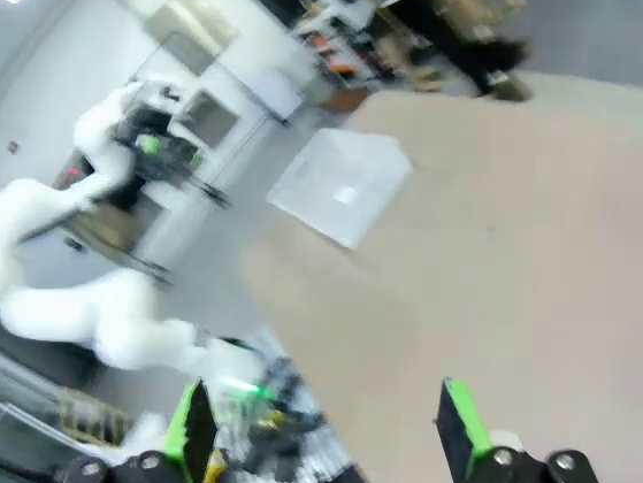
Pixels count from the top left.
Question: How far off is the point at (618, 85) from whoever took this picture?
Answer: The point at (618, 85) sits about 1.47 m away.

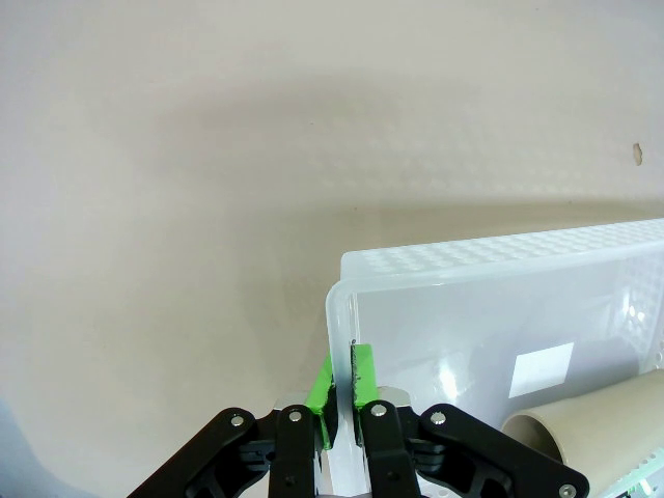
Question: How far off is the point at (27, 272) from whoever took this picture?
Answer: The point at (27, 272) sits about 0.23 m away.

